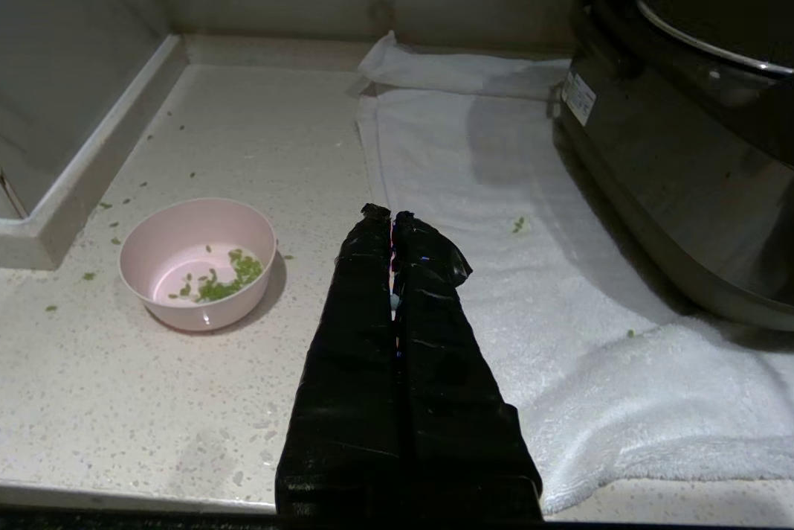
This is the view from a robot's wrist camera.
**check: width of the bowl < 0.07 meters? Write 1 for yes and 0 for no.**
0

